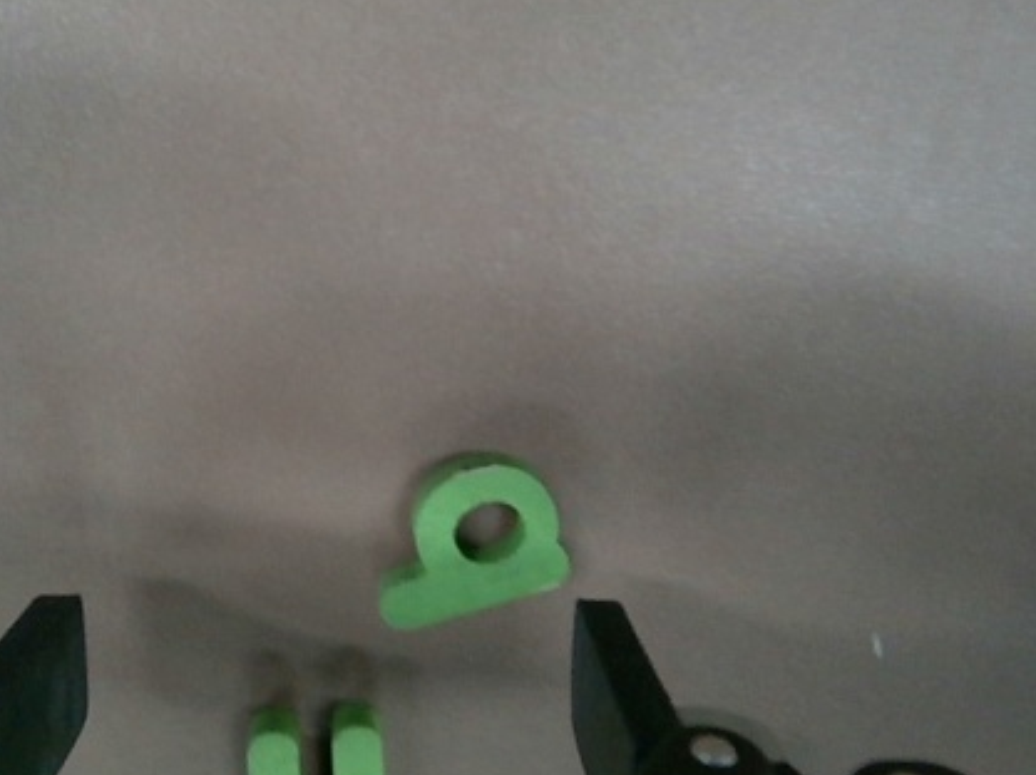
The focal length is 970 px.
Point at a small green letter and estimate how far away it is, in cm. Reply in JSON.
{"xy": [455, 582], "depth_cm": 15.9}
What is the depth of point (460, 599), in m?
0.16
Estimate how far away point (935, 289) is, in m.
0.16
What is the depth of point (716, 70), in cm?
15.7
